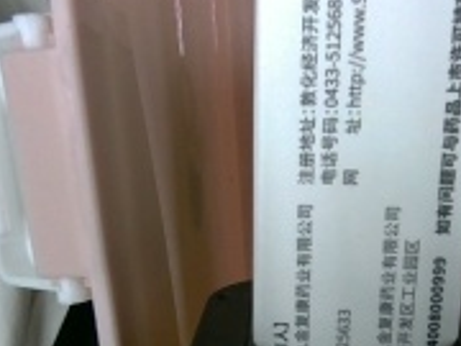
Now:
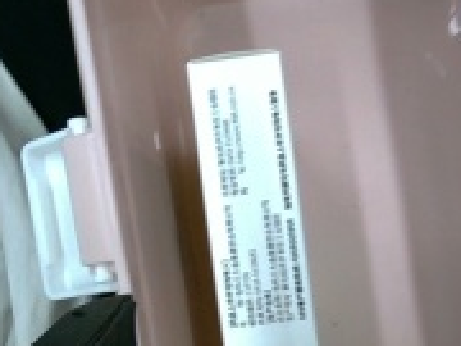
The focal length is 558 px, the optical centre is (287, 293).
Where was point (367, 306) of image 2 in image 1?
hidden
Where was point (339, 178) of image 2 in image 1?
hidden
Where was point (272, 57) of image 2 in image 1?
out of view
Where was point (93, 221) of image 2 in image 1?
[56, 206]
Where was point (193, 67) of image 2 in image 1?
out of view
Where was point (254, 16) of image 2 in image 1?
out of view
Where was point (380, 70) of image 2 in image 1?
out of view
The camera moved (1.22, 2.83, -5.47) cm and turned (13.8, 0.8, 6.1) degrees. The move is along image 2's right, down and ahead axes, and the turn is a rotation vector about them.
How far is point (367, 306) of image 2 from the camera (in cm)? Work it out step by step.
Match in image 1: hidden, so can't triangulate
Depth ≈ 26.3 cm
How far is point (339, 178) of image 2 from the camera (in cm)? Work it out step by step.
Match in image 1: hidden, so can't triangulate
Depth ≈ 26.1 cm
